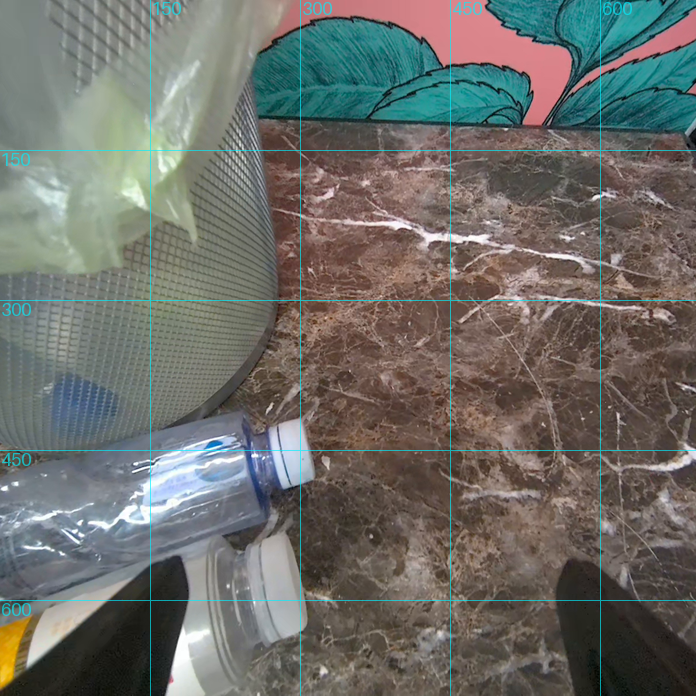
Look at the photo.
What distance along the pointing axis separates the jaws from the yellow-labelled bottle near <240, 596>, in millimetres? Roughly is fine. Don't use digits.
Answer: Forty-two millimetres
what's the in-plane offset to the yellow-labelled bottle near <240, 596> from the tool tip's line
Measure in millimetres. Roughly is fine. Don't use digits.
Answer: Left: fifty-one millimetres and down: sixty-six millimetres
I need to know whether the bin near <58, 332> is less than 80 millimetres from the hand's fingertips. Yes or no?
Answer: No
